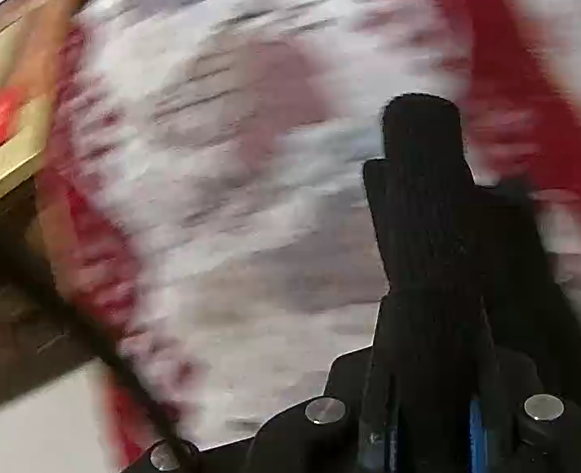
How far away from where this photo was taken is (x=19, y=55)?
2.990 ft

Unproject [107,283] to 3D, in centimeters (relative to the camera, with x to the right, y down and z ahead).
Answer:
(-17.3, 4.5, 44.9)

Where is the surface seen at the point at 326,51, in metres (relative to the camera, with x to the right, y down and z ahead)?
(0.029, -0.169, 0.441)

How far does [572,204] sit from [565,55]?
17.6 cm

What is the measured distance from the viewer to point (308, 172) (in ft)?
1.478

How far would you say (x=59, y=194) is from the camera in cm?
48.7

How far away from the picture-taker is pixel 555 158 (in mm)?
386

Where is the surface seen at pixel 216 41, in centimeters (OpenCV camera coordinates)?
(-8.0, -18.7, 46.9)

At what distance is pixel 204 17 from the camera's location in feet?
1.595

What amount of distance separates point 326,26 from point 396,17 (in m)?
0.067

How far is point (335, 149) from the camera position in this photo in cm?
45.0

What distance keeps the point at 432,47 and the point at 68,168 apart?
38.1cm

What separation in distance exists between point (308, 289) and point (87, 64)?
0.364 m

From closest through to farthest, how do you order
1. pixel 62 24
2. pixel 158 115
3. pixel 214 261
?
pixel 214 261
pixel 158 115
pixel 62 24

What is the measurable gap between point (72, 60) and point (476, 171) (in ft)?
1.530

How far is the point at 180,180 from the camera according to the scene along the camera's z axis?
1.496ft

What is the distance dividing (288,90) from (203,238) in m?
0.152

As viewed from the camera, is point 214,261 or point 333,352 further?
point 214,261

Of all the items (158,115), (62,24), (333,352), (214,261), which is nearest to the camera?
(333,352)

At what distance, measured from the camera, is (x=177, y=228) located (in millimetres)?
454

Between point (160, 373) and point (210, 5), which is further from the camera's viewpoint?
point (210, 5)

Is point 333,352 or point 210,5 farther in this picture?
point 210,5

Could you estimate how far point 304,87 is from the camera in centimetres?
44.3
